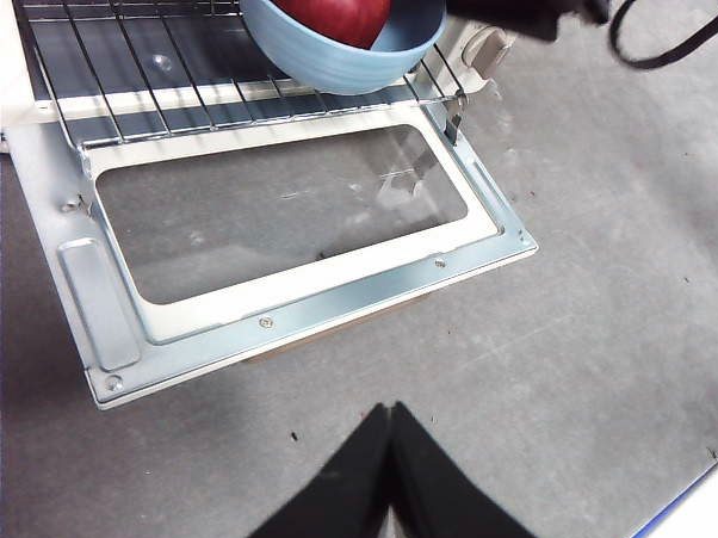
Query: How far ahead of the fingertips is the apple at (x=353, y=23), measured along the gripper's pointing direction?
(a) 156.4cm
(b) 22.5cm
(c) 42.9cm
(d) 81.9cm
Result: b
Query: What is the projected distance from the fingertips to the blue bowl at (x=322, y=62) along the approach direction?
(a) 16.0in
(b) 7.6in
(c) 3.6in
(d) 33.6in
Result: b
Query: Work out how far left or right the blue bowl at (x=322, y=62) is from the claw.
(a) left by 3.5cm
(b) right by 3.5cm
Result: a
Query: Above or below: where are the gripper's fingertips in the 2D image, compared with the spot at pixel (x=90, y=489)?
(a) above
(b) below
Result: a
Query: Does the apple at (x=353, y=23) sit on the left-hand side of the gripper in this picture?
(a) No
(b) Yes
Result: b
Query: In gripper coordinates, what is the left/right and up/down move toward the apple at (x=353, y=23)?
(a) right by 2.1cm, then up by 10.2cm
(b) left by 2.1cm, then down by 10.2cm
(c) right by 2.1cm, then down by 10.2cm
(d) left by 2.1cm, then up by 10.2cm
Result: d
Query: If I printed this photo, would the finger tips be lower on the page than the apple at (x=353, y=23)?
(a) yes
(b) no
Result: a
